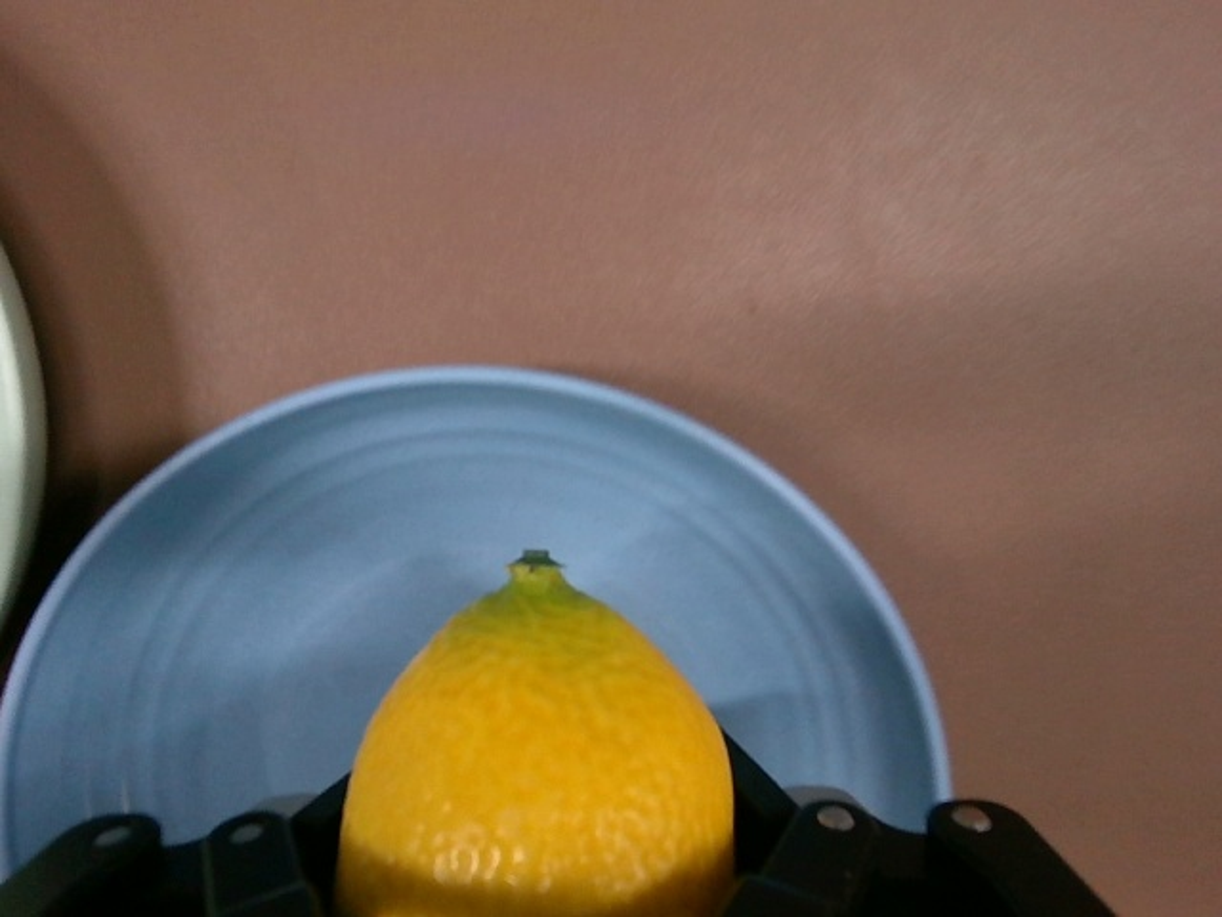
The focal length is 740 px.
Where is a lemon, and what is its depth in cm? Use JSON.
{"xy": [541, 772], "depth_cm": 9.2}
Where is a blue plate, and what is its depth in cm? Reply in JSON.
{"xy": [214, 648], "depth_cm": 16.0}
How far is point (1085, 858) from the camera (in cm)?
18.2
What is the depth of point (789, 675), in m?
0.162
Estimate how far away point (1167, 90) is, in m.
0.158
